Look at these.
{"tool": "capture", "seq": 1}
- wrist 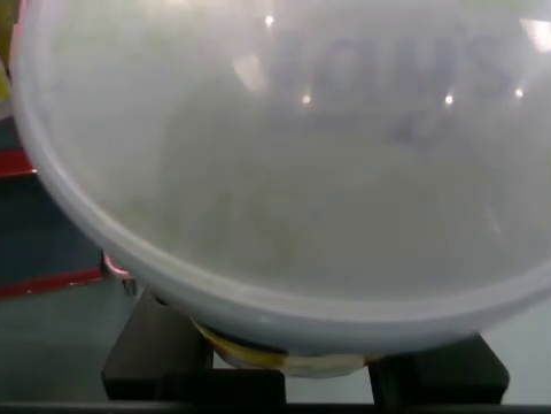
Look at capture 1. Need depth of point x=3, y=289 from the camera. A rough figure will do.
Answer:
~81 centimeters
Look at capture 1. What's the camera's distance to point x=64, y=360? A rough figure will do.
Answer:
~87 centimeters
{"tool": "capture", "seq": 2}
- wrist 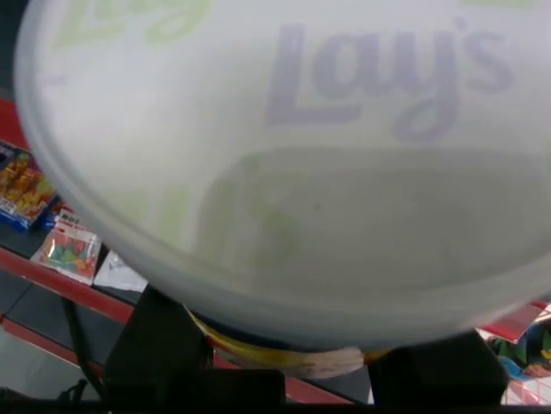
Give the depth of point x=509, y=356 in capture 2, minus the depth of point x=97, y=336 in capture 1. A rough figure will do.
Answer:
-39 centimeters
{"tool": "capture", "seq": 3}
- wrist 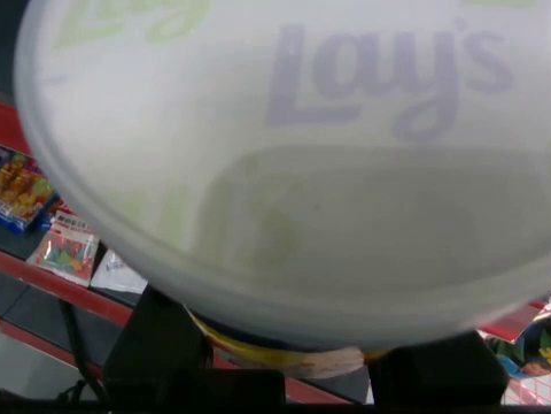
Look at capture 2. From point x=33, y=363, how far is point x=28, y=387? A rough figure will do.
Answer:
~6 centimeters
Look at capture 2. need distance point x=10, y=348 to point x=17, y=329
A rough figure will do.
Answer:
~5 centimeters
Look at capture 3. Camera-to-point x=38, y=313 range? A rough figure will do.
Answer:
~98 centimeters
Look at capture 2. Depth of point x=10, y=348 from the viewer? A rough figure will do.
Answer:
~98 centimeters
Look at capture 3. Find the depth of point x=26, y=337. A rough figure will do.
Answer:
~97 centimeters
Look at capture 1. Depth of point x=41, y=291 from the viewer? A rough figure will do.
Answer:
~86 centimeters
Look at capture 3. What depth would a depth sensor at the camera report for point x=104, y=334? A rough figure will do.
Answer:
~98 centimeters
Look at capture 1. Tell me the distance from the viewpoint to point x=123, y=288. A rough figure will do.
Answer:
~97 centimeters
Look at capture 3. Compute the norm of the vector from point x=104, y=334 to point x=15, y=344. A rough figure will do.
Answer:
~26 centimeters
